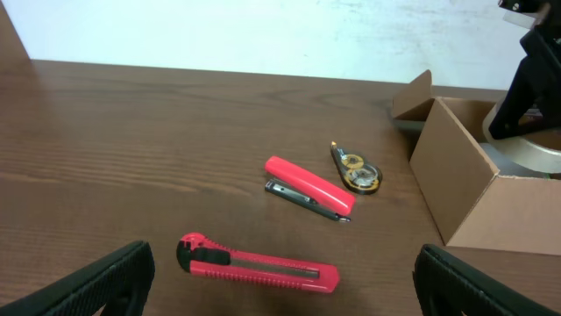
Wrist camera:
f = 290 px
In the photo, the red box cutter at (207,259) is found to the left of the gripper.
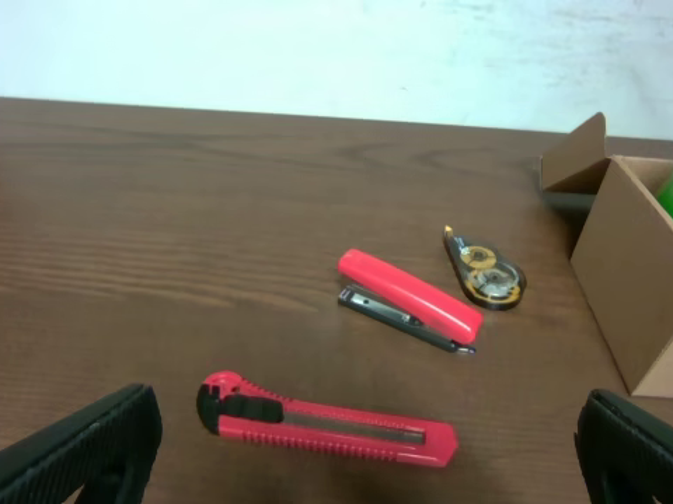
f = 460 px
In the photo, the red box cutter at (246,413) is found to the left of the gripper.
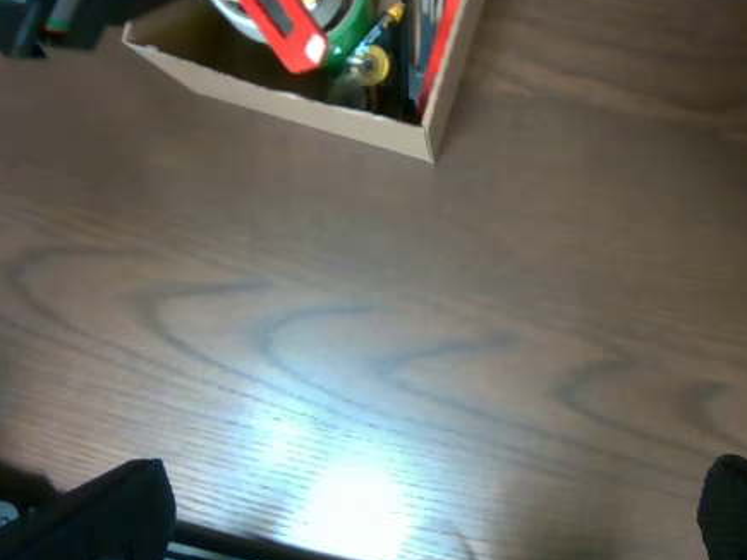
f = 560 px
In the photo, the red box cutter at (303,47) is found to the left of the gripper.
